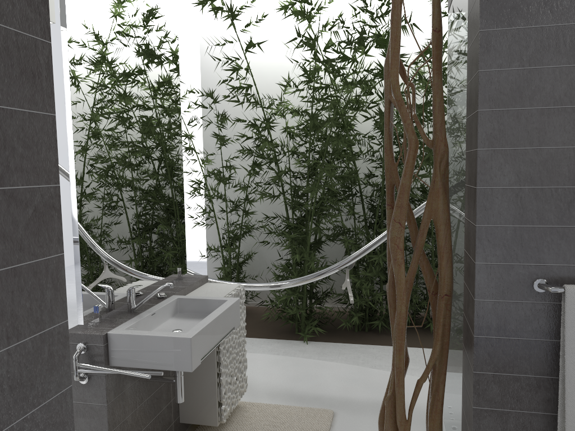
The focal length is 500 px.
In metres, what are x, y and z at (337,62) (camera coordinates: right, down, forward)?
(0.45, -1.40, 4.55)

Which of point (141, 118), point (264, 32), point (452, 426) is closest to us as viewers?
point (452, 426)

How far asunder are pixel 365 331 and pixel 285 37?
3519 mm

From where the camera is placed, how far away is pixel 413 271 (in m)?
1.94

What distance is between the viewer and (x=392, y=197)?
2.05m

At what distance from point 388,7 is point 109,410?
3.73 m

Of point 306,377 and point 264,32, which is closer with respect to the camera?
point 306,377

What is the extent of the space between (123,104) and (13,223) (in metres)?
1.79

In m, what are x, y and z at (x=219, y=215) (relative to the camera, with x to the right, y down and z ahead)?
(-0.87, 0.00, 6.34)

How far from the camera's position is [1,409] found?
0.82 m

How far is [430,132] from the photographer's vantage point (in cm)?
503

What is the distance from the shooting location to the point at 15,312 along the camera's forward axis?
2.78 ft

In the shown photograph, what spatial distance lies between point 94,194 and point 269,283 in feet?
5.88

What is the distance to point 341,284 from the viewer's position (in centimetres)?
607

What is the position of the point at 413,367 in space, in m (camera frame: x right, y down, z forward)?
(1.06, 1.29, 4.20)

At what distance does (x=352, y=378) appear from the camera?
365 centimetres

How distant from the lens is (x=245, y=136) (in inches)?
217

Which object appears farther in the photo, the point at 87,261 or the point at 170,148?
the point at 170,148

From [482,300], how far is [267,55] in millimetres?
4875

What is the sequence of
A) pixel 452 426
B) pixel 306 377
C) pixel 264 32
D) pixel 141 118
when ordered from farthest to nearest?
pixel 264 32
pixel 306 377
pixel 141 118
pixel 452 426

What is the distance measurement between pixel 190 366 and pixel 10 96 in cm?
149

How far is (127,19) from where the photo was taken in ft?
8.35

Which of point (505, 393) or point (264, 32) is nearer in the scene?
point (505, 393)
